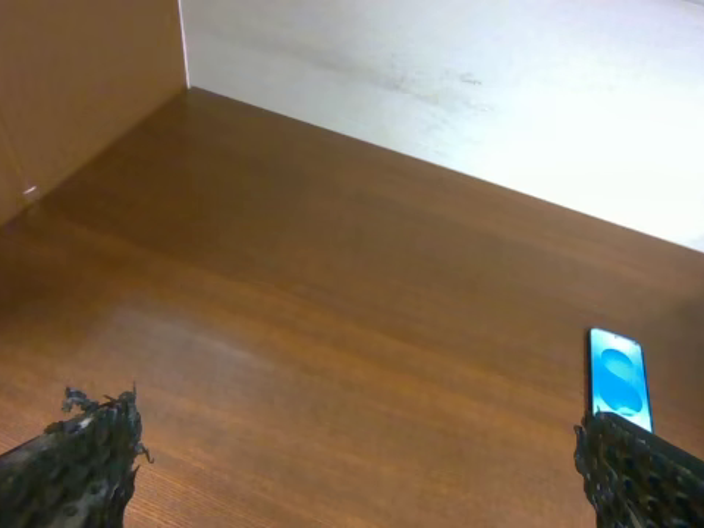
distance from camera to the point at (666, 132) (centimeters)	74
distance from camera to the point at (622, 244) (centimeters)	83
distance from camera to the point at (163, 203) (centimeters)	70
distance from camera to the point at (647, 255) (centimeters)	81
distance from camera to the point at (229, 113) (centimeters)	89
distance from camera to the point at (499, 106) (centimeters)	79
